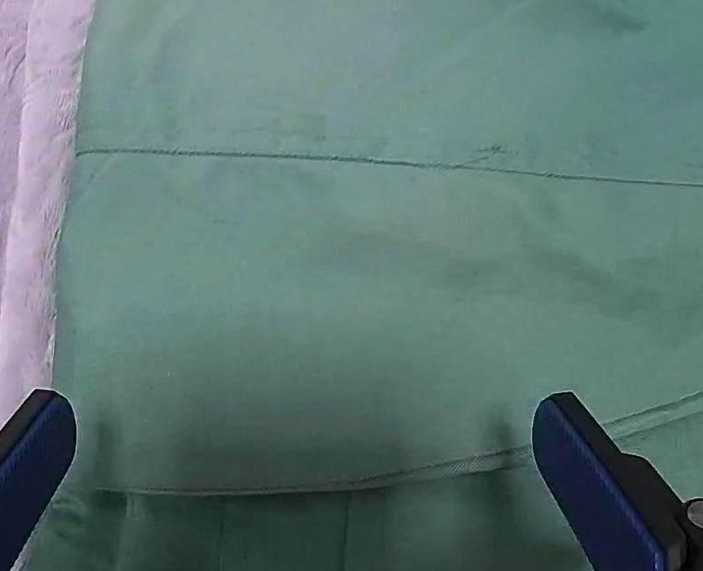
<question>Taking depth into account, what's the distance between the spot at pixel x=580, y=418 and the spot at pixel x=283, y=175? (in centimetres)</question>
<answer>9.8 centimetres.</answer>
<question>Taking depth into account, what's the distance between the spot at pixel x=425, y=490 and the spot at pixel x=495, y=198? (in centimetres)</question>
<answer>8.1 centimetres.</answer>
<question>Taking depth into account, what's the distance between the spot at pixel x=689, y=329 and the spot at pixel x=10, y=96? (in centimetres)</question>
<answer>23.5 centimetres.</answer>
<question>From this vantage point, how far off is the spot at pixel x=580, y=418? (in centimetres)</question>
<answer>10.2 centimetres.</answer>
